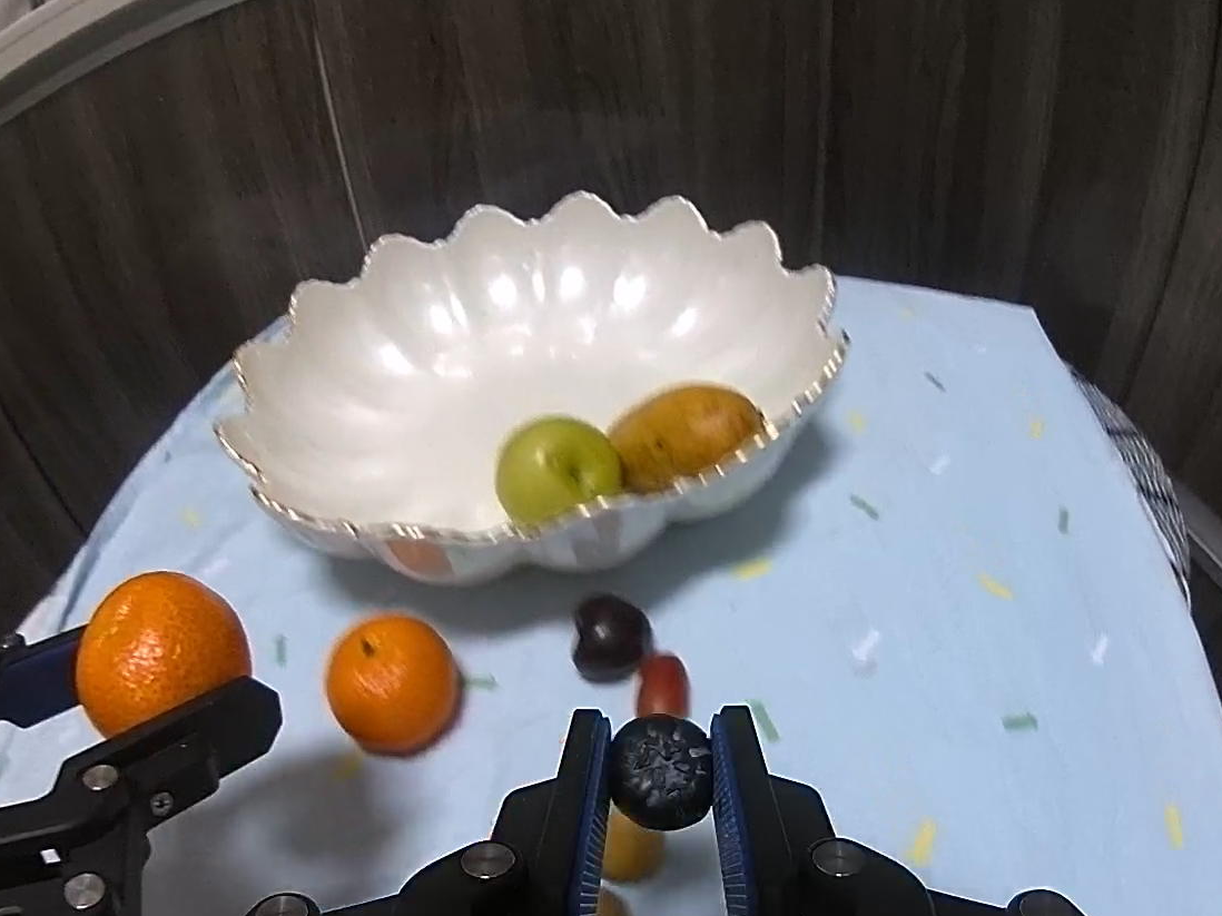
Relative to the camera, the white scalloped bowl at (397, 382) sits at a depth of 35 cm.
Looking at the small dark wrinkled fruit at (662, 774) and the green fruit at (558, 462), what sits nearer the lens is the small dark wrinkled fruit.
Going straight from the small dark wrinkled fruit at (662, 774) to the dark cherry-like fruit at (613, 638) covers 12 cm.
